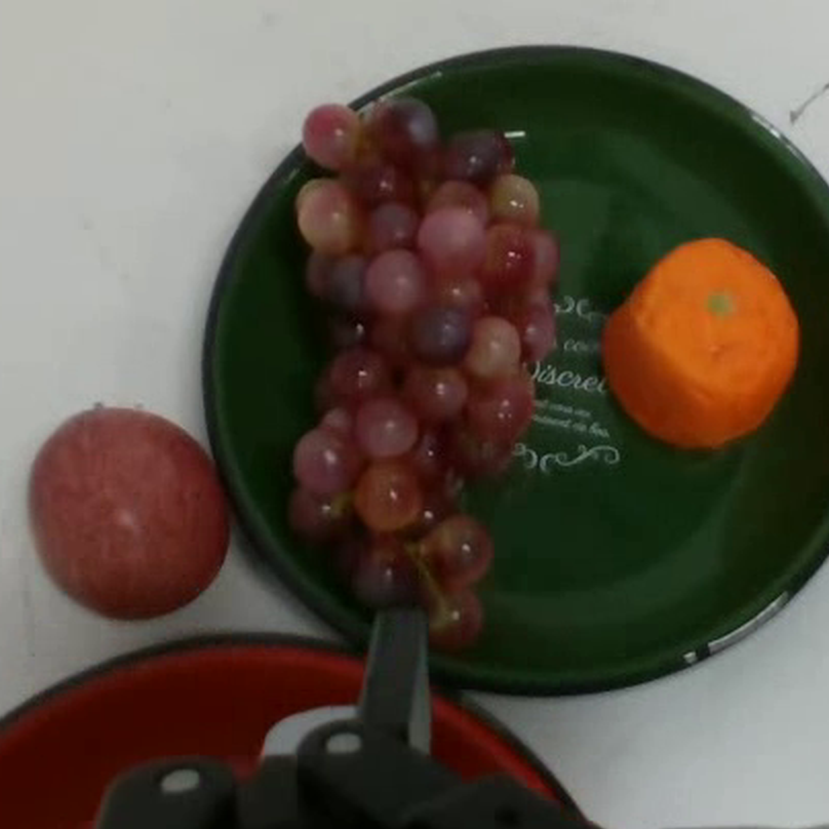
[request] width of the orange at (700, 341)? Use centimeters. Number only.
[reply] 6.0
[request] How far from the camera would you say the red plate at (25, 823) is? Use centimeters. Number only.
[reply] 38.4
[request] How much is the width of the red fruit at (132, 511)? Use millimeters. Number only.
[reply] 58
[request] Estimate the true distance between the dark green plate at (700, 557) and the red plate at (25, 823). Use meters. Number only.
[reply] 0.229
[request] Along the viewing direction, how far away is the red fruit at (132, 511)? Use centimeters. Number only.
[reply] 36.9
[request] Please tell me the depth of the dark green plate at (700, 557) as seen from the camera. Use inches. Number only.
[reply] 16.2
